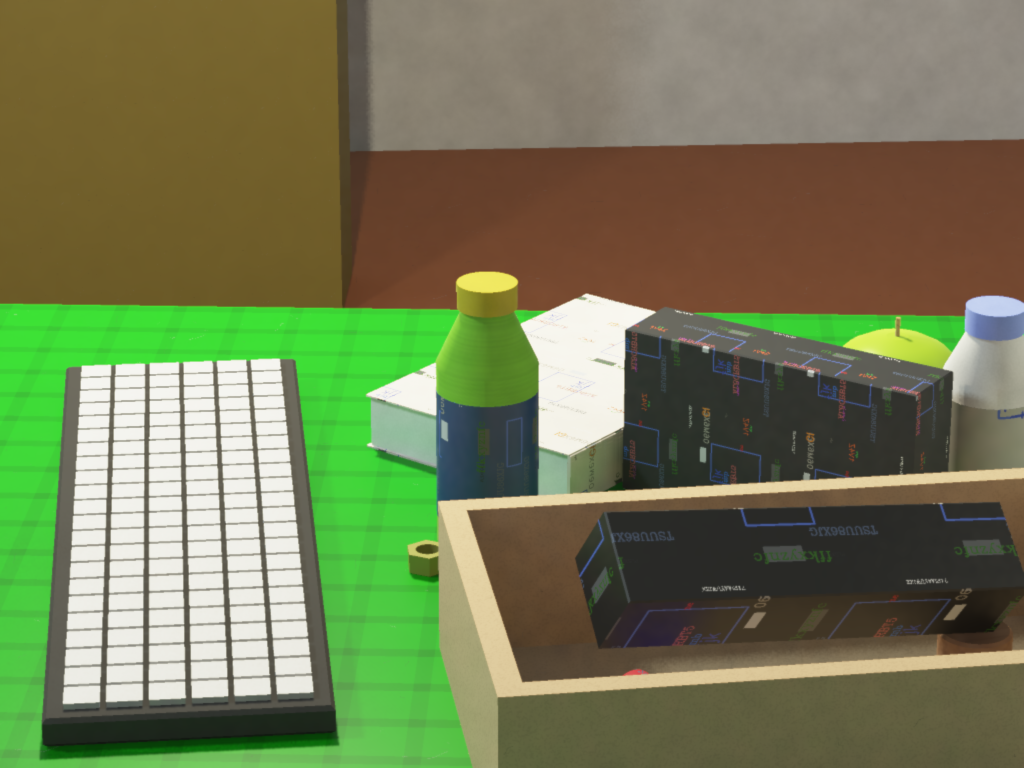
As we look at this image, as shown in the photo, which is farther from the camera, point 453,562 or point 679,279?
point 679,279

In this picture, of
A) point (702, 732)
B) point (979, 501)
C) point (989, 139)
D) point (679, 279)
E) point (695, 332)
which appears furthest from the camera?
point (989, 139)

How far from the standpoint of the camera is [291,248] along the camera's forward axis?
12.142 feet

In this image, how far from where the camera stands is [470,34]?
4.270 metres

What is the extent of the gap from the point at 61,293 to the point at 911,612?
242.3 cm

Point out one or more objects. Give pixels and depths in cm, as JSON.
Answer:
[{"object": "box", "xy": [798, 573], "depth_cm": 139.1}, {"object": "keyboard", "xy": [185, 559], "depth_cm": 157.6}]

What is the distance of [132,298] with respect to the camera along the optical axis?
3.731 meters

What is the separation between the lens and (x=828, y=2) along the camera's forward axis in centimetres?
428.5

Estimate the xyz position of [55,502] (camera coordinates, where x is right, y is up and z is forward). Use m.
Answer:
(-0.238, -0.062, 1.676)

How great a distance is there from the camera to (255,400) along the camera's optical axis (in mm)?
1763

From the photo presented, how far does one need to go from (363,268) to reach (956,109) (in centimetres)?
94.0

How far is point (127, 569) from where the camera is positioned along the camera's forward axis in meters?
1.558

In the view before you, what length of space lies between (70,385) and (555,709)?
56.3cm

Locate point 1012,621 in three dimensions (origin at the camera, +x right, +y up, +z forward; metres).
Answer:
(0.239, -0.114, 1.538)

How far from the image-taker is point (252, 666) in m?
1.461

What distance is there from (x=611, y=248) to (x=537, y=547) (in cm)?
247.2

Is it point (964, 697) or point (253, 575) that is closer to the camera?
point (964, 697)

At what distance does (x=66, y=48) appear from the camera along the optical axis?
3623 mm
